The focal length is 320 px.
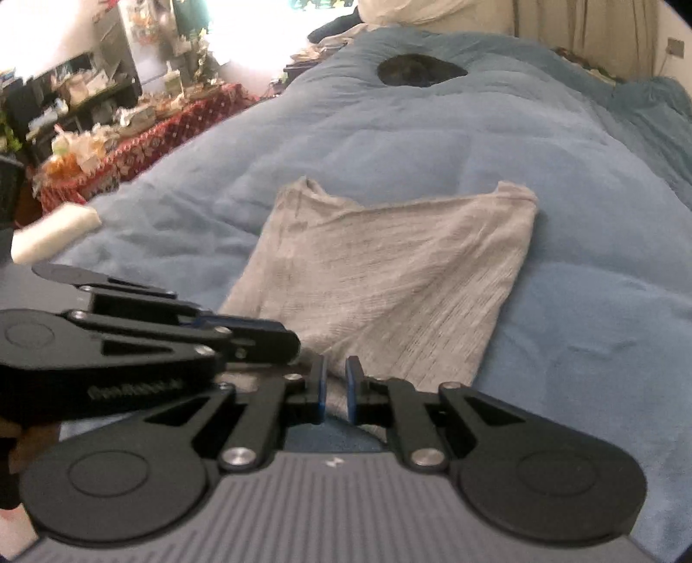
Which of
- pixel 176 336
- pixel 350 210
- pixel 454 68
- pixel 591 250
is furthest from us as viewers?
pixel 454 68

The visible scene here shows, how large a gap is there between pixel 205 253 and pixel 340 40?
1666mm

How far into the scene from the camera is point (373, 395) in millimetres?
98

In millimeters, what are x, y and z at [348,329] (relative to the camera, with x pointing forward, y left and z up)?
(204, -9, -28)

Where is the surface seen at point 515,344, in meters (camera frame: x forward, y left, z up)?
(0.170, -0.108, -0.035)

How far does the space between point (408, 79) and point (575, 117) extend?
0.558 m

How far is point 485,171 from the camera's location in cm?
31.7

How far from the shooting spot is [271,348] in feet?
0.508

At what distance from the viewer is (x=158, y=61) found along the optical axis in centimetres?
185.1

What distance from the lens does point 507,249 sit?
0.218m

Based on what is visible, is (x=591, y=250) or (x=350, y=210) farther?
(x=350, y=210)

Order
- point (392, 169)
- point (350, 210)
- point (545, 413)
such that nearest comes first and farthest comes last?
1. point (545, 413)
2. point (350, 210)
3. point (392, 169)

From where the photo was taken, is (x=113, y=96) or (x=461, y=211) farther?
(x=113, y=96)

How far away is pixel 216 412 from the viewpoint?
2.97 inches

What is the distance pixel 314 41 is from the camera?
150.8 centimetres

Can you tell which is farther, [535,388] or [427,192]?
[427,192]

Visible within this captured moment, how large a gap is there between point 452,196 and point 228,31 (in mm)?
2371

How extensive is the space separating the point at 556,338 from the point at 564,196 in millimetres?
174

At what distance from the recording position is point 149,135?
101.1 cm

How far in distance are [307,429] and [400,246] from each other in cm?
14.9

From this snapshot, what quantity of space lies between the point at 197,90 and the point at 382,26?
3.225 ft

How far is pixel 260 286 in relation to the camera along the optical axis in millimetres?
255

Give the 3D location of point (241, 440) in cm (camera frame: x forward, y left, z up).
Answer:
(6.1, 2.0, -3.3)
